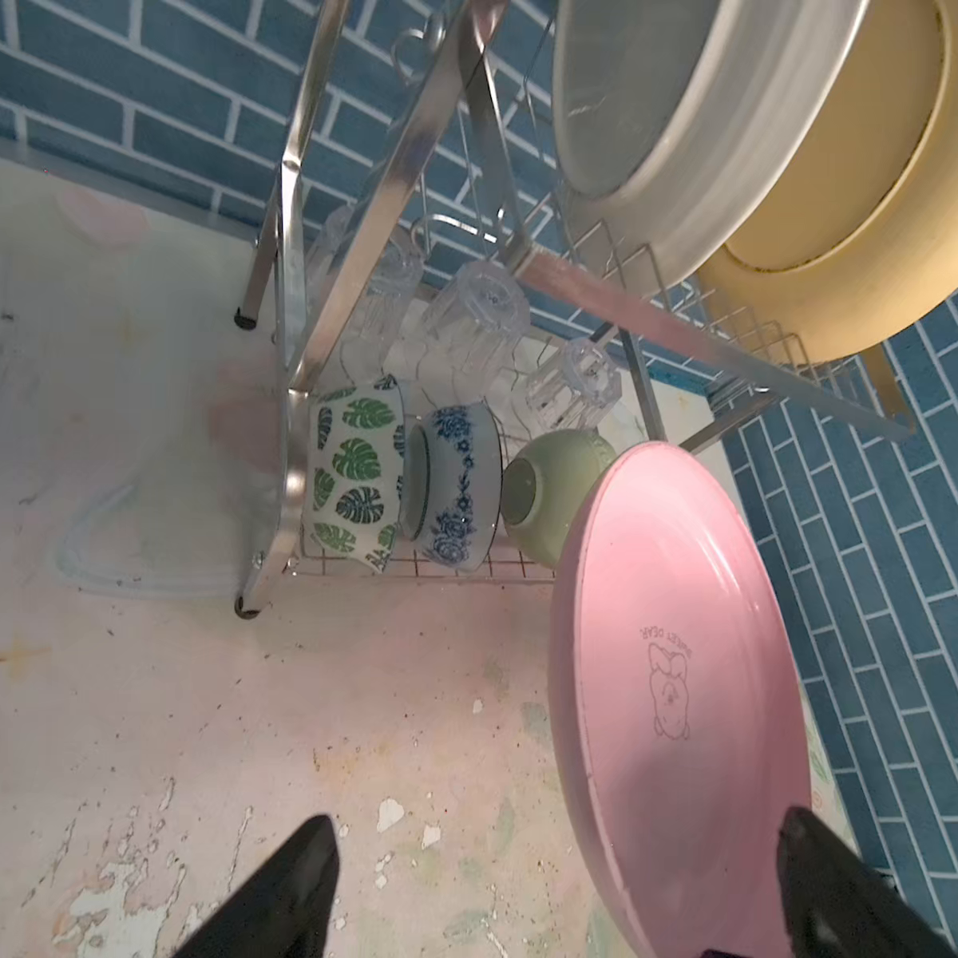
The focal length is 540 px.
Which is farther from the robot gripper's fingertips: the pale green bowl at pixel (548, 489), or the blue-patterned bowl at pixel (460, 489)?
pale green bowl
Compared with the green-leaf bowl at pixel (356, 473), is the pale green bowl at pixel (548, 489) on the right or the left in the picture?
right
